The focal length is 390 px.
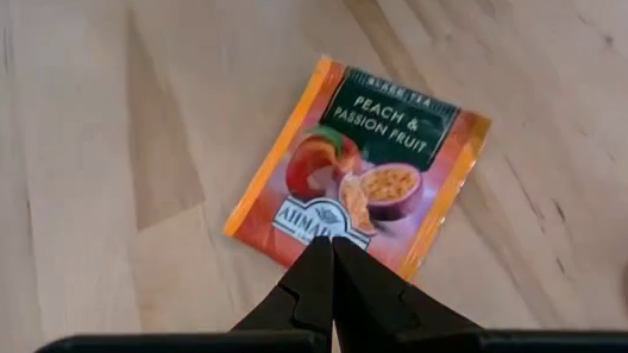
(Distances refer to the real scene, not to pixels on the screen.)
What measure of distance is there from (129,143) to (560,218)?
0.164 meters

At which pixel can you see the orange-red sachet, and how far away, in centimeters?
[358, 169], 13.1 centimeters

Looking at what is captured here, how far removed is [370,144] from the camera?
133 mm

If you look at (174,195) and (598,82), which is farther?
(174,195)

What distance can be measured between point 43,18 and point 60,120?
0.230 ft

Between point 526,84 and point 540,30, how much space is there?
0.022m

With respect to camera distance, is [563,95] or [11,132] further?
[11,132]

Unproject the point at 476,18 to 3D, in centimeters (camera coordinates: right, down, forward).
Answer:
(6.0, -5.8, 14.4)

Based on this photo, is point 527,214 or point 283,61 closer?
point 527,214

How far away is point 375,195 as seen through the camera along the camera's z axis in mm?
128

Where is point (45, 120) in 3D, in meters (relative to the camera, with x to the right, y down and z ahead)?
(-0.130, -0.027, 0.180)

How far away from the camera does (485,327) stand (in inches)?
4.44

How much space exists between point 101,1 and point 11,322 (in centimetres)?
15.9

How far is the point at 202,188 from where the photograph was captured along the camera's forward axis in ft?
0.489

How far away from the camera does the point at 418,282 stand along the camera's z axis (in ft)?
0.398

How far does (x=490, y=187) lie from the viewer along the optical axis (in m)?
0.125

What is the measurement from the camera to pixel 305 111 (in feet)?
0.475

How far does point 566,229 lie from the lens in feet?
0.381
